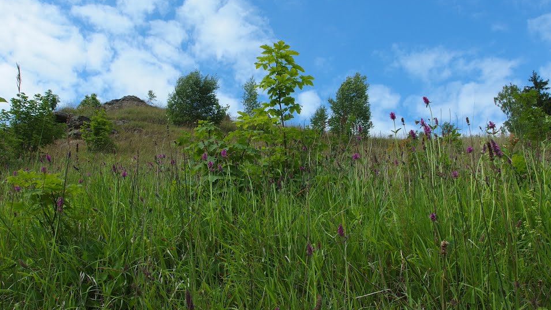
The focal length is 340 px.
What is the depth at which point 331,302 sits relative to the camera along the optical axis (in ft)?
5.84

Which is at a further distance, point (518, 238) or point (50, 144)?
point (50, 144)

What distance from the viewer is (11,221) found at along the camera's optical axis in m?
3.18

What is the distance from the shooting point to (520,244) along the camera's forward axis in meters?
2.28

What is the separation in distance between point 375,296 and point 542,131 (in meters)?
4.92

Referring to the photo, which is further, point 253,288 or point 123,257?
point 123,257

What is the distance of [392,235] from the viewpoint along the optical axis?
2.51 m

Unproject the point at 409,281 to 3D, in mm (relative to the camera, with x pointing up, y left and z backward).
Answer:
(-809, -858, -2179)

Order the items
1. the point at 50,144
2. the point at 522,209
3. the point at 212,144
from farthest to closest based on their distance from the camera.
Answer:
the point at 50,144 > the point at 212,144 > the point at 522,209

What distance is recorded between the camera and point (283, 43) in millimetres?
5188

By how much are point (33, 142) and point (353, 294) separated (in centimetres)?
1580

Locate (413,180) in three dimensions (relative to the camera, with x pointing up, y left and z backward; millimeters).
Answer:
(-255, -1364, -3341)

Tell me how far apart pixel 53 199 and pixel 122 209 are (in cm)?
69

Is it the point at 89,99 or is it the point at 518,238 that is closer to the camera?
the point at 518,238

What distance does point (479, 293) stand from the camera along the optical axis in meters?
1.90

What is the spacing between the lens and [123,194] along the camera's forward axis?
12.3ft

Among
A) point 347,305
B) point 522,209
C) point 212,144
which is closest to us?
point 347,305

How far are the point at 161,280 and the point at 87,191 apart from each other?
2131mm

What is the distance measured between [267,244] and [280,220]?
532mm

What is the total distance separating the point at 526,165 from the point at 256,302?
306 centimetres

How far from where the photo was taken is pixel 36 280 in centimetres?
249

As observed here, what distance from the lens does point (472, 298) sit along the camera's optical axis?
72.1 inches

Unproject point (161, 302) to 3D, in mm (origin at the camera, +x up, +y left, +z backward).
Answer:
(-995, 769, -2323)
